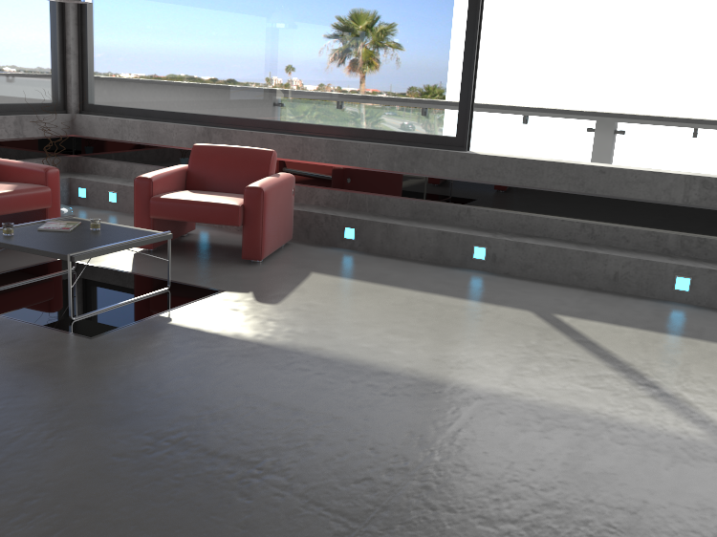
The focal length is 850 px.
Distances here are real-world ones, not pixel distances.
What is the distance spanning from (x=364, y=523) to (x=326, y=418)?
3.21 feet

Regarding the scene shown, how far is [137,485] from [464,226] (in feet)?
16.4

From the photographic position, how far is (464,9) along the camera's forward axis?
771 centimetres

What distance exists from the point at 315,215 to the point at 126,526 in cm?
528

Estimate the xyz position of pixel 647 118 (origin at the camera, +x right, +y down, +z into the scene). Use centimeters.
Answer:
(305, -158, 914)

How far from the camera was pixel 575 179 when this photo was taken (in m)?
7.37

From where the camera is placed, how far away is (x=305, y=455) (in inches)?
146

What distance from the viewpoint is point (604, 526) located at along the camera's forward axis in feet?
10.8

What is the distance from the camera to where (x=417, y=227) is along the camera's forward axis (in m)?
7.66

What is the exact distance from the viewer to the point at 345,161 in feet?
27.2

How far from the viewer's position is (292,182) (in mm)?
7796

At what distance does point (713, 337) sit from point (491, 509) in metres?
3.22

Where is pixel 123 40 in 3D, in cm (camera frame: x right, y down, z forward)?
(-262, -254, 940)

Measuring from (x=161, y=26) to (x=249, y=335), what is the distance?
202 inches

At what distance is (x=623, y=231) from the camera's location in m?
7.27

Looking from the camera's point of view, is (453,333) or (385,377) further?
(453,333)

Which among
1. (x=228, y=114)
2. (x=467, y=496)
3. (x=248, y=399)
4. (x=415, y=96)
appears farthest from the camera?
(x=228, y=114)

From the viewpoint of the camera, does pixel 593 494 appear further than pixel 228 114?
No

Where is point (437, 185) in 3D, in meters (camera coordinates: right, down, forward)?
(0.73, -0.77, 7.91)

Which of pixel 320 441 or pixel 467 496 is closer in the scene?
pixel 467 496

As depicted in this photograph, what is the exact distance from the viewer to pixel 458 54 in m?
7.80

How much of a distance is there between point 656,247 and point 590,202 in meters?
0.66

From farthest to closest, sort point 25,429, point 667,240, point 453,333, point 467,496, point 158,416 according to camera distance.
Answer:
1. point 667,240
2. point 453,333
3. point 158,416
4. point 25,429
5. point 467,496
